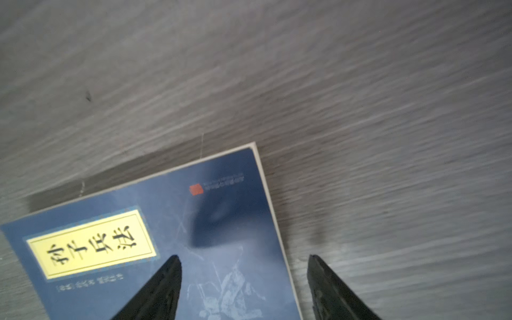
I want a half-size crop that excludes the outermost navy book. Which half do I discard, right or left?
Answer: left
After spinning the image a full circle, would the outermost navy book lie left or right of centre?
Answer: left
